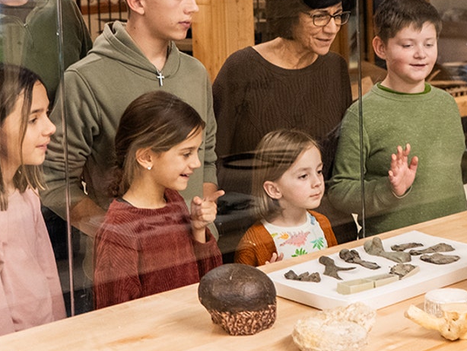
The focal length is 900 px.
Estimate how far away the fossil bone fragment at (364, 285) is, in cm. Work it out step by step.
Edge pixels: (336, 289), (399, 278)
True size ~ 15.4 cm
Apparent size = sqrt((399 - 336)**2 + (289 - 278)**2) = 64 px
Distance = focal length * true size / apparent size = 900 * 15.4 / 64 = 216.6 cm
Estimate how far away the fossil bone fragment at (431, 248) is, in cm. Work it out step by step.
Edge pixels: (409, 251), (452, 246)
True size ~ 12.1 cm
Apparent size = sqrt((452 - 409)**2 + (251 - 246)**2) = 43 px
Distance = focal length * true size / apparent size = 900 * 12.1 / 43 = 253.3 cm
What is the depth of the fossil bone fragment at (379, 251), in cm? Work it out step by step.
Edge pixels: (363, 243), (411, 257)
True size ~ 13.4 cm
Apparent size = sqrt((411 - 363)**2 + (257 - 243)**2) = 50 px
Distance = focal length * true size / apparent size = 900 * 13.4 / 50 = 241.2 cm
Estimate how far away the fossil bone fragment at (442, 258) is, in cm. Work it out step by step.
Edge pixels: (419, 256), (457, 261)
True size ~ 10.2 cm
Apparent size = sqrt((457 - 419)**2 + (261 - 256)**2) = 38 px
Distance = focal length * true size / apparent size = 900 * 10.2 / 38 = 241.6 cm
